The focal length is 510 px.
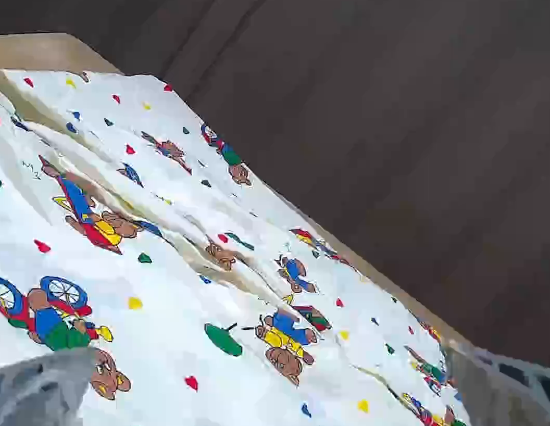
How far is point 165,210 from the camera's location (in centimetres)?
34.9

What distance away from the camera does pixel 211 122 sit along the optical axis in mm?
1073

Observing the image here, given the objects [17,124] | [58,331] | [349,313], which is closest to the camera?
[58,331]

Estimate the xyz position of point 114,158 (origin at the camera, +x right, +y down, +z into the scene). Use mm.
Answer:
(-116, -40, 364)

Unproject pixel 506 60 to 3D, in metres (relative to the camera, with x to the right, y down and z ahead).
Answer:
(0.455, -0.301, 0.960)

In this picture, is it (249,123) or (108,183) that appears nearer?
(108,183)

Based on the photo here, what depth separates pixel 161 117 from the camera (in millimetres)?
508

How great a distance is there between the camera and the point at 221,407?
0.258 metres

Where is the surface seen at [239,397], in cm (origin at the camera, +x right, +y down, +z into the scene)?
(-1.9, 10.0, 27.1)

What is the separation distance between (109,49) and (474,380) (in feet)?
3.539

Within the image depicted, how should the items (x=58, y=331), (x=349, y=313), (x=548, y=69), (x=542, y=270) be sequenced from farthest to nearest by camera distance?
(x=542, y=270)
(x=548, y=69)
(x=349, y=313)
(x=58, y=331)

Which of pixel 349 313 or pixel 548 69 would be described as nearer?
pixel 349 313

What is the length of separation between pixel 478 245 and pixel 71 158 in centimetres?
96.0

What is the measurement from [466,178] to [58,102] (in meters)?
0.884

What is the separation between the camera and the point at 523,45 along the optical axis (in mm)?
948

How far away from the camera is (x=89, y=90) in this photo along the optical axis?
1.383 ft

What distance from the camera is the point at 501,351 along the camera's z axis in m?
1.174

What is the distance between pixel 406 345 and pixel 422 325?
6.2 centimetres

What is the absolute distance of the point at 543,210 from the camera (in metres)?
1.047

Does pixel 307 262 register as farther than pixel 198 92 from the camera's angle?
No

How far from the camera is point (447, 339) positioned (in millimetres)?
569

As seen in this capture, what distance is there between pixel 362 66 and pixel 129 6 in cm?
48.7

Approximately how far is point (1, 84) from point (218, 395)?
10.03 inches
